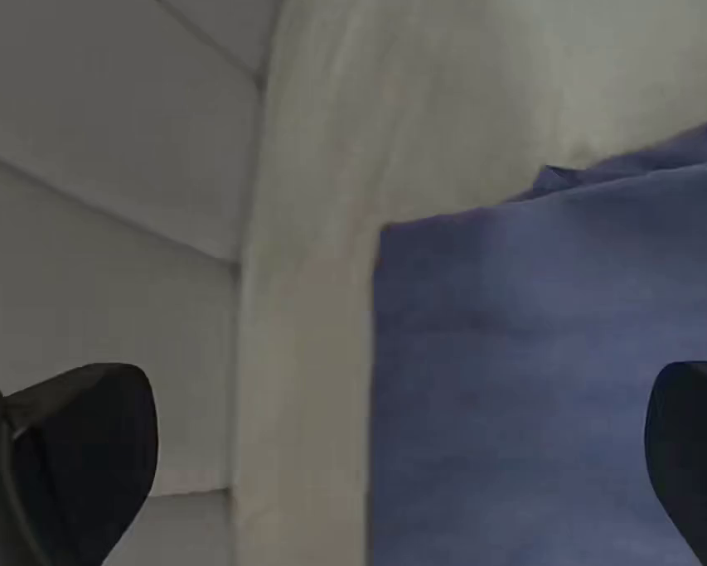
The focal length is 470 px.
Prompt: Who is nearer to the camera, the surface at (175,268) or the surface at (301,130)?
Response: the surface at (175,268)

Prompt: How far away from the viewer does the surface at (360,28) sit?
Response: about 12.6 inches

Prompt: nearer the camera? the surface at (430,98) or the surface at (544,218)
Response: the surface at (544,218)

Prompt: What depth does the camera see the surface at (534,310) at?
Response: about 8.0 inches

